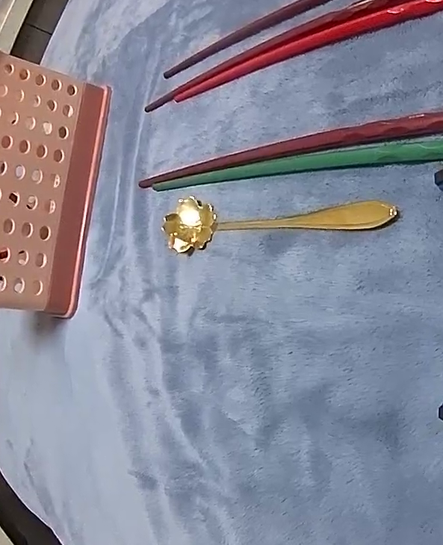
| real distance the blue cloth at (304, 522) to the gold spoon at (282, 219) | 126 mm. |
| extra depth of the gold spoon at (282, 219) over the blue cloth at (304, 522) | 36 mm. |
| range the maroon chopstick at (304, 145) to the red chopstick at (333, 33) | 59 mm. |
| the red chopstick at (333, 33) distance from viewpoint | 190 mm. |
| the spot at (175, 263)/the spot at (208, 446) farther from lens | The spot at (175, 263). |
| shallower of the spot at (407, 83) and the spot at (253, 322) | The spot at (407, 83). |
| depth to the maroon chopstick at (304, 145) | 191 mm. |
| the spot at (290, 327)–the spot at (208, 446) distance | 71 mm. |
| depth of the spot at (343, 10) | 188 mm. |
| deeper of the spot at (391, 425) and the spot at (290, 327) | The spot at (290, 327). |
